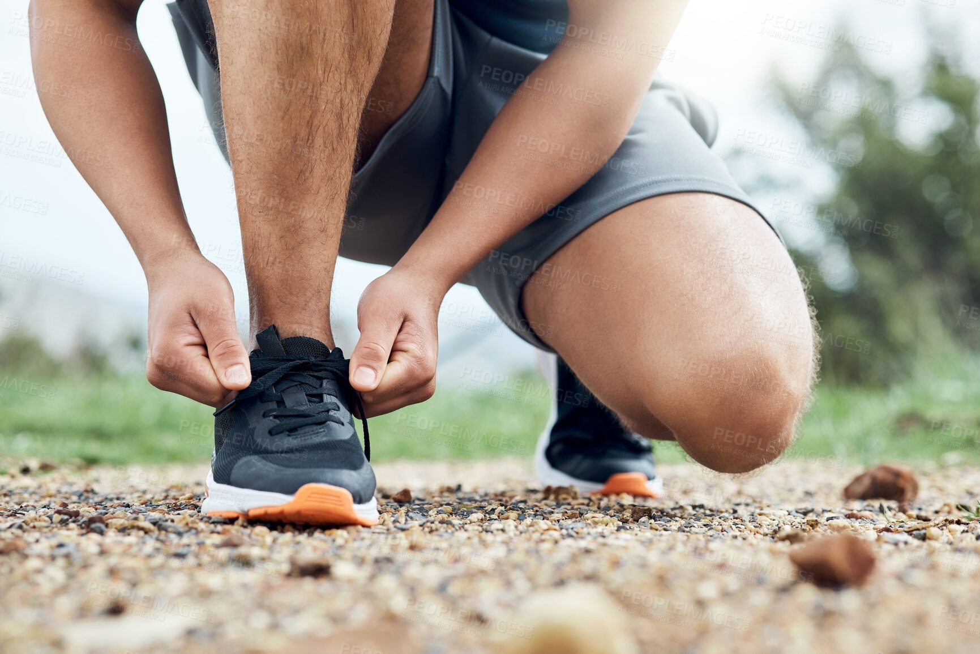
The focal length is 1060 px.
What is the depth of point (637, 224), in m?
0.845
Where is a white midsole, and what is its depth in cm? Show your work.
Pixel: (258, 500)
Opposite edges: (207, 496), (375, 510)
Apparent size = √((375 - 207)² + (510 - 496)²) = 169 px
Physical size ≈ 10.8 cm
Distance = focal length × physical size / apparent size = 1060 × 10.8 / 169 = 67.7 cm
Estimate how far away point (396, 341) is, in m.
0.732
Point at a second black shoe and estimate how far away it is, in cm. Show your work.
Pixel: (291, 441)
Opposite edges: (291, 337), (293, 522)
Apparent size = √((293 - 291)² + (522 - 337)²) = 185 px
Physical size ≈ 11.9 cm
Distance = focal length × physical size / apparent size = 1060 × 11.9 / 185 = 68.2 cm
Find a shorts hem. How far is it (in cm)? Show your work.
Pixel: (608, 209)
Opposite edges: (505, 321), (714, 179)
Apparent size = √((714 - 505)² + (321 - 179)²) = 253 px
Physical size ≈ 20.5 cm
Distance = focal length × physical size / apparent size = 1060 × 20.5 / 253 = 85.9 cm
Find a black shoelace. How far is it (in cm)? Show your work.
Pixel: (309, 383)
Opposite edges: (252, 381), (362, 405)
Apparent size = √((362 - 252)² + (405 - 381)²) = 113 px
Physical size ≈ 7.5 cm
Distance = focal length × physical size / apparent size = 1060 × 7.5 / 113 = 70.4 cm
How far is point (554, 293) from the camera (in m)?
0.884
